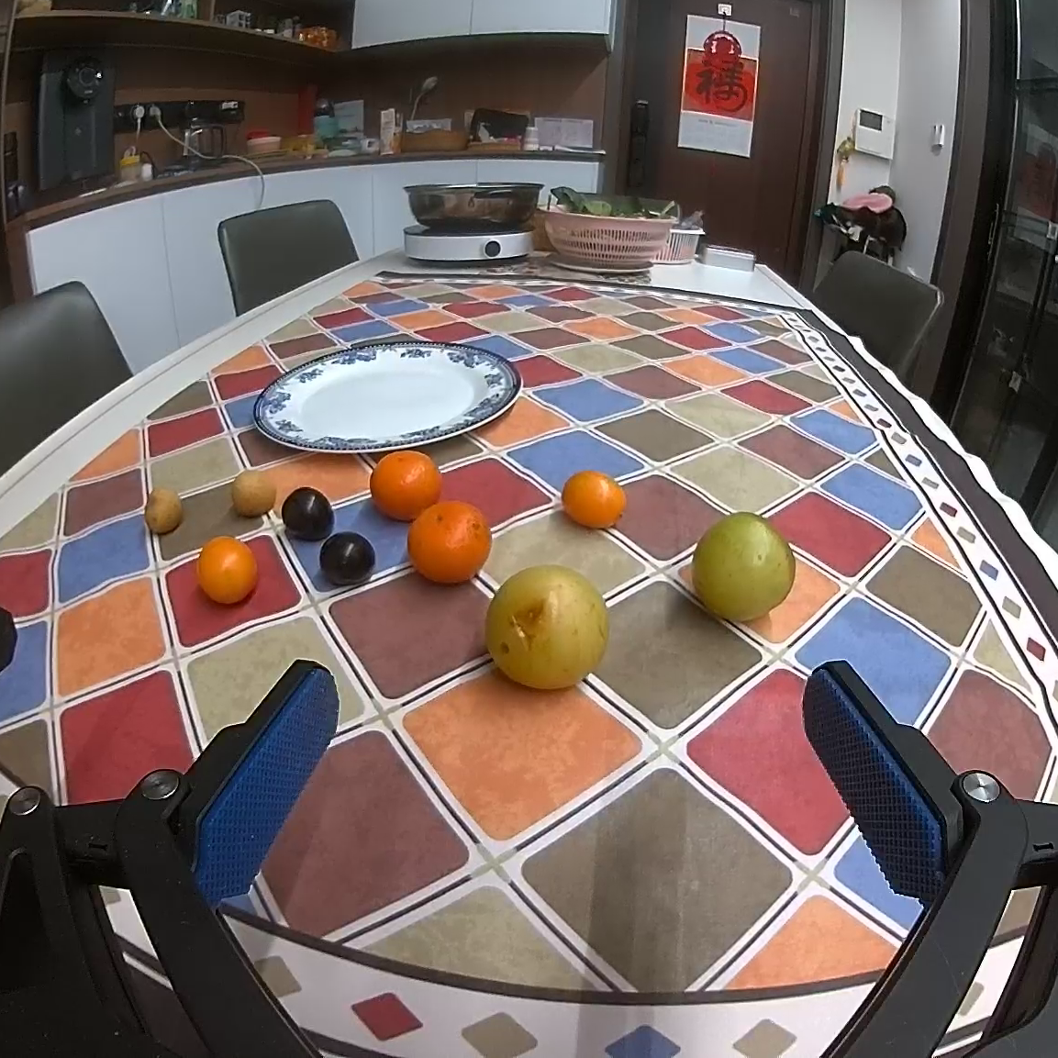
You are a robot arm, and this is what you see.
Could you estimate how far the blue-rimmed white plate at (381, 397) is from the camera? 17.1 inches
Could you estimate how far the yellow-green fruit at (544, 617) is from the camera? 7.6 inches
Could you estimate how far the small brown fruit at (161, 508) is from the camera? 10.5 inches
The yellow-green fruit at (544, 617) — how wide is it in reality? 1.8 inches
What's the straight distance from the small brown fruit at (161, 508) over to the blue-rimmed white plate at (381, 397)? 8.2 inches
